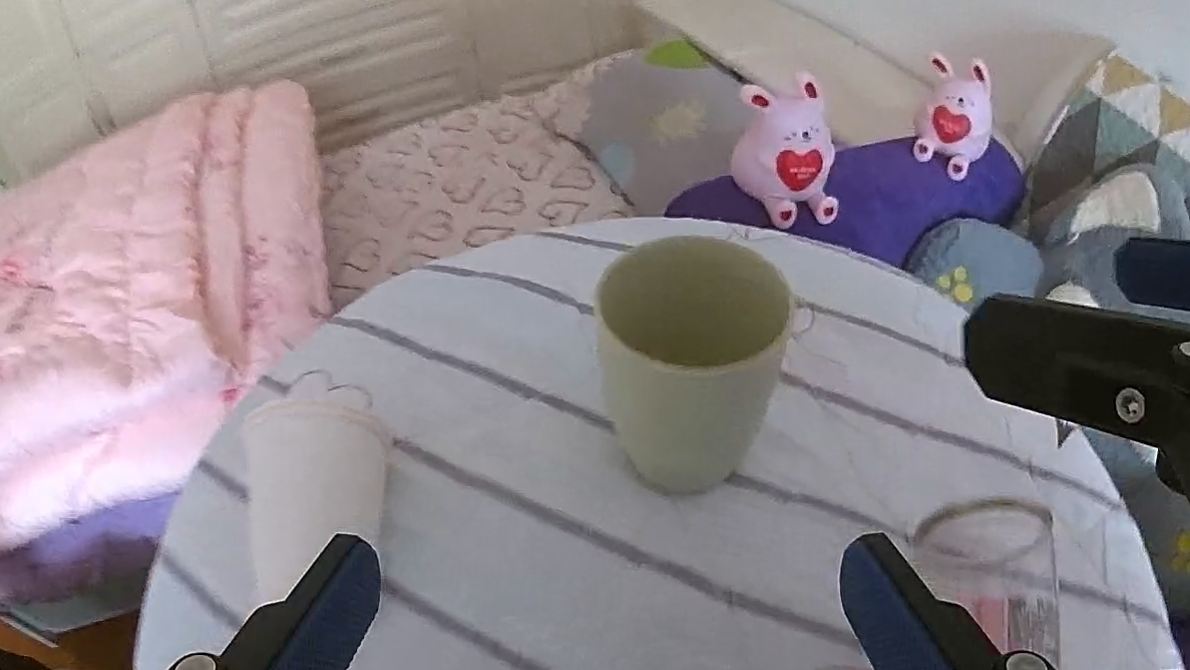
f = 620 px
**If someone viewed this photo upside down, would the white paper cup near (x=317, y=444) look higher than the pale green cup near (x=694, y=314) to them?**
yes

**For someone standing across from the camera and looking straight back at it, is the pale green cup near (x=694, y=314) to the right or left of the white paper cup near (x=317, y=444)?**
left

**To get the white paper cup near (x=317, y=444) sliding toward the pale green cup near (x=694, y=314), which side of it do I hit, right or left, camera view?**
left

